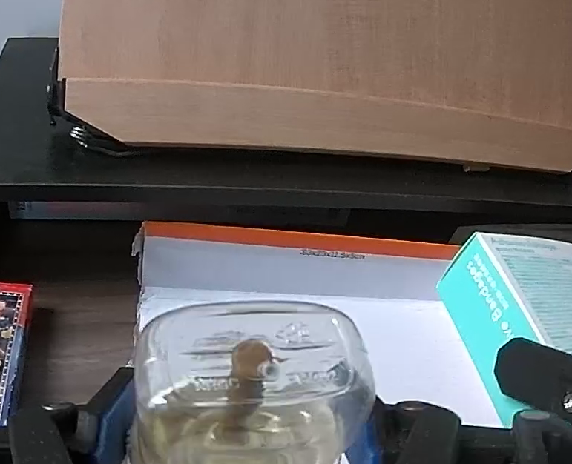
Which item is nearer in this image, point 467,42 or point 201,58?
point 201,58

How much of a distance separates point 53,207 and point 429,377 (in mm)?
254

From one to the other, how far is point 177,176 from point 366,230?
0.398 ft

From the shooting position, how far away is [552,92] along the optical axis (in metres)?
0.380

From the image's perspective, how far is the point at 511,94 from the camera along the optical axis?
0.368 metres

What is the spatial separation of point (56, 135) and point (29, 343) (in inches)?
4.56

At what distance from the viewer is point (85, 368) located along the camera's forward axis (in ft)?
0.876

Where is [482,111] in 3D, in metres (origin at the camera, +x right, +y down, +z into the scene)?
(0.136, -0.083, 0.360)

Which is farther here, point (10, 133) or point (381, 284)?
point (381, 284)

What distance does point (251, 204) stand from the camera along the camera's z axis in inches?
11.49

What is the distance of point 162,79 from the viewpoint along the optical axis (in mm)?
292

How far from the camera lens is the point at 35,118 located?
0.967 ft

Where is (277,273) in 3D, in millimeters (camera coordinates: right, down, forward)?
(-5, 24, 321)

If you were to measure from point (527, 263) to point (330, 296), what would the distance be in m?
0.171

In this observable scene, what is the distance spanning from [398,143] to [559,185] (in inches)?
5.83

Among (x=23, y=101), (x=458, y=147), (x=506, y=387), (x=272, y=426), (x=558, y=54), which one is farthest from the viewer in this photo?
(x=558, y=54)

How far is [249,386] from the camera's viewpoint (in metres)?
0.102

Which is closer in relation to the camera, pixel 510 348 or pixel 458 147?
pixel 510 348

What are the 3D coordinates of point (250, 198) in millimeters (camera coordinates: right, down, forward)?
(-19, -18, 290)

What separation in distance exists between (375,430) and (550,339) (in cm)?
8.1

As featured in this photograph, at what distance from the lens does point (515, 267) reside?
17.8 cm

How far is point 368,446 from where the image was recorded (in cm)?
10.7

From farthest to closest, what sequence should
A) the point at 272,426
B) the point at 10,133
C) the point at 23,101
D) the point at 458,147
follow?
1. the point at 458,147
2. the point at 23,101
3. the point at 10,133
4. the point at 272,426
